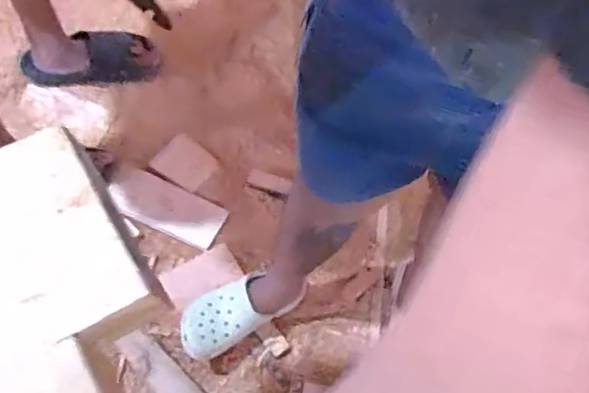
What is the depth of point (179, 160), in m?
1.23
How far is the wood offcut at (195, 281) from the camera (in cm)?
112.9
